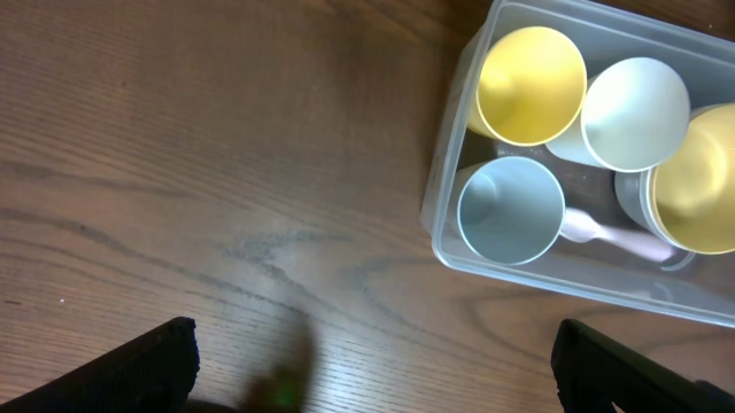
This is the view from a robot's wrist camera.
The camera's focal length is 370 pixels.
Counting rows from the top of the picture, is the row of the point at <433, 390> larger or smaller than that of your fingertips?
larger
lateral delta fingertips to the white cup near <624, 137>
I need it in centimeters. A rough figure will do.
18 cm right
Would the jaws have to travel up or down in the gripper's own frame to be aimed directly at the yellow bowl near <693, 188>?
down
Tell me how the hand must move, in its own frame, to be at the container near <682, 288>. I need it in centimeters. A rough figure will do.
31 cm right, 17 cm down and 23 cm forward
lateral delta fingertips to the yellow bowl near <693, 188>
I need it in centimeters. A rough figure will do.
29 cm right
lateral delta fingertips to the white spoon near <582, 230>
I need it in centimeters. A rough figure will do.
20 cm right
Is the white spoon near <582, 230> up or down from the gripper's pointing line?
down
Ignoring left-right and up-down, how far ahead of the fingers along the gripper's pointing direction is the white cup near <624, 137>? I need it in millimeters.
194 mm
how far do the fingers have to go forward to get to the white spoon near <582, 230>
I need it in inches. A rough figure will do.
9 in
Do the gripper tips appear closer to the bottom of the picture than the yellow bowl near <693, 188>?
yes
